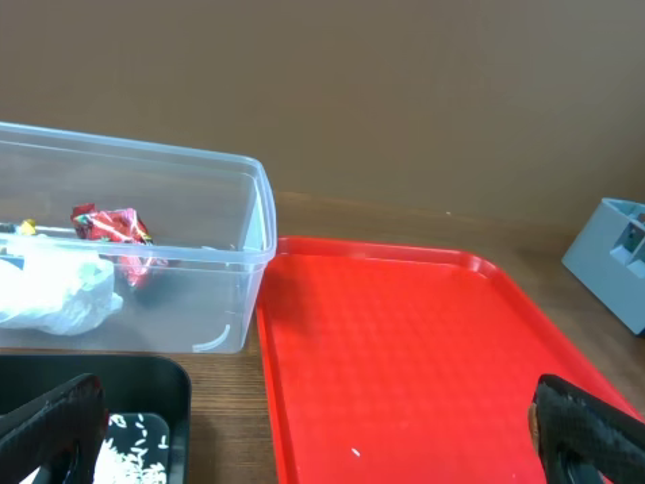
**how far ahead of the gripper tips is the red wrapper along its axis**
0.285m

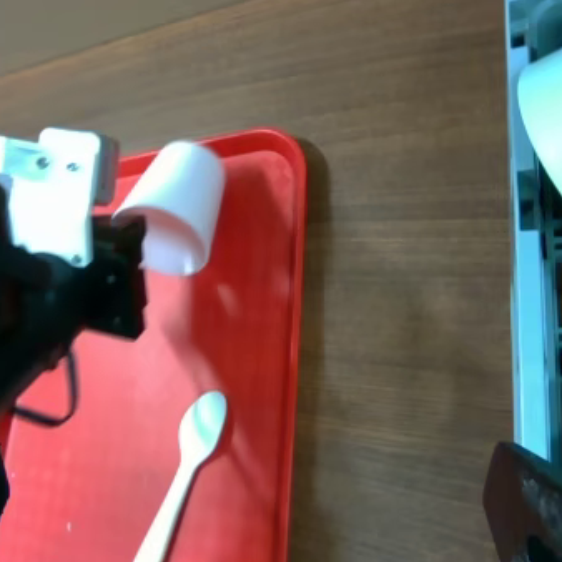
**how far ahead of the gripper tips is the white spoon along its axis**
0.236m

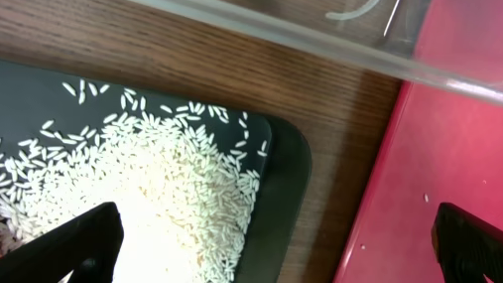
**how far ahead of the gripper tips is the black tray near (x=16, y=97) along its axis**
0.062m

